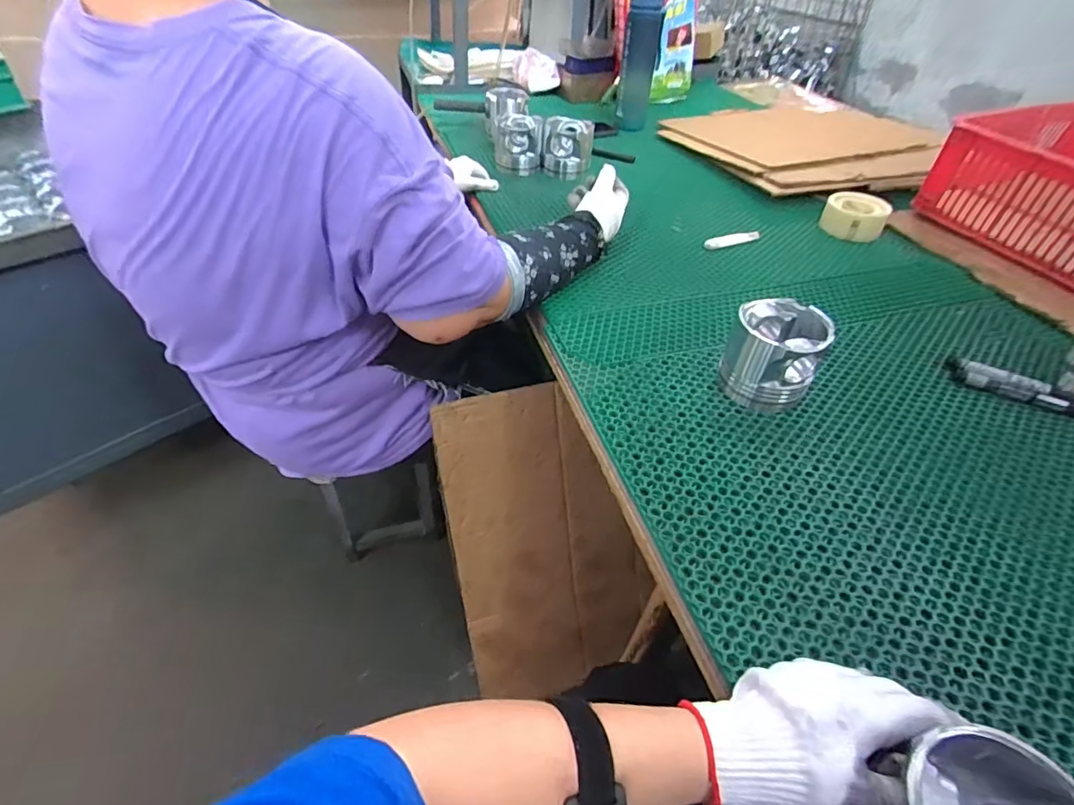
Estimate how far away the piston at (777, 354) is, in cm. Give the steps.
Opposite edges: (726, 343), (833, 343)
Actual size ≈ 11.7 cm
Size in the image = 833 − 726 = 107 px
Focal length ≈ 520 px
Depth = focal length × actual size ÷ size in the image = 520 × 11.7 ÷ 107 = 56.9 cm
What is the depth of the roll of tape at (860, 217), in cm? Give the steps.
Opposite edges: (820, 216), (890, 216)
Actual size ≈ 11.5 cm
Size in the image = 890 − 820 = 70 px
Depth = focal length × actual size ÷ size in the image = 520 × 11.5 ÷ 70 = 85.4 cm
